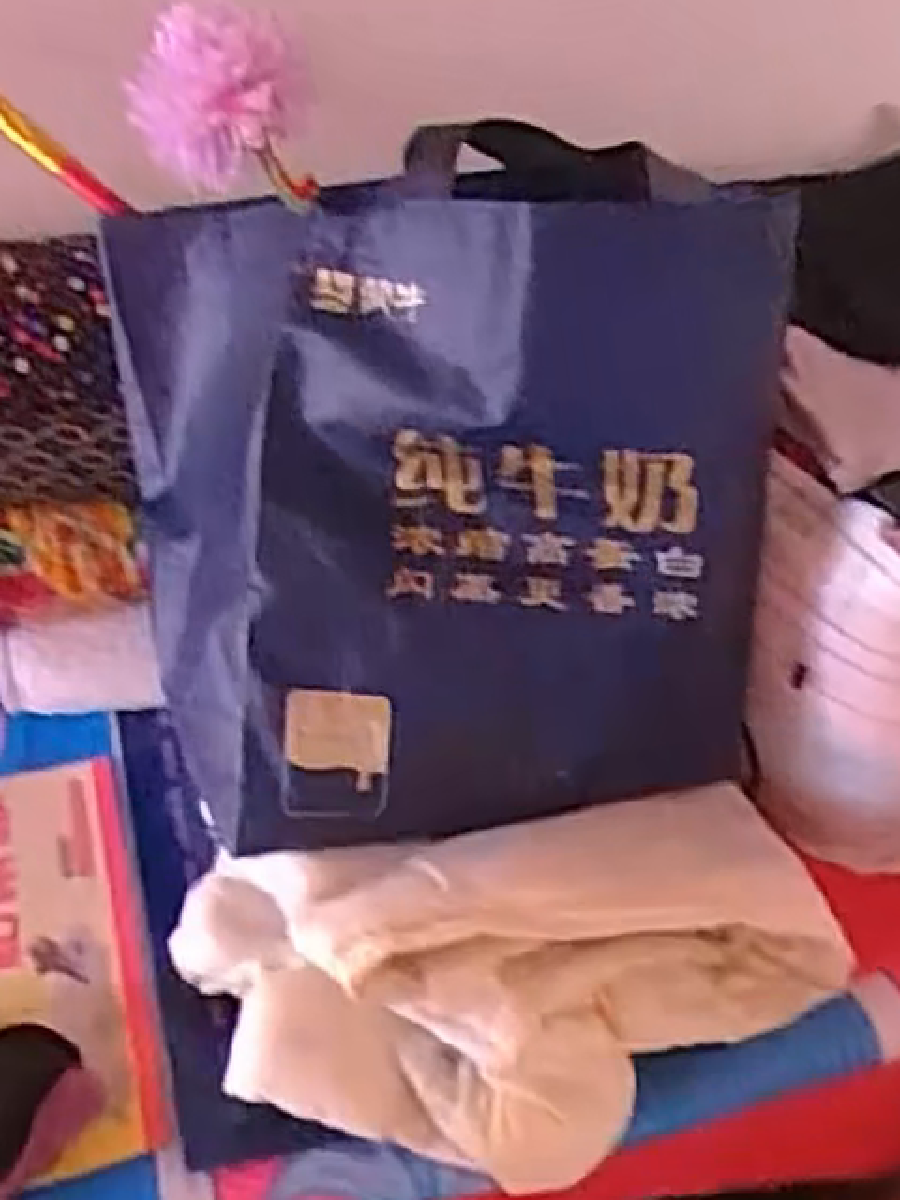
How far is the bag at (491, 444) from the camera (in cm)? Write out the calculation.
Edges: (445, 128), (445, 838)
Actual size ≈ 33.6 cm
Apparent size = 838 - 128 = 710 px
Focal length ≈ 1320 px
Distance = focal length × actual size / apparent size = 1320 × 33.6 / 710 = 62.5 cm
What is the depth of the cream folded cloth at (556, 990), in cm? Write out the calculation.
Edges: (231, 1046), (855, 960)
Actual size ≈ 29.5 cm
Apparent size = √((855 - 231)² + (1046 - 960)²) = 630 px
Distance = focal length × actual size / apparent size = 1320 × 29.5 / 630 = 61.8 cm
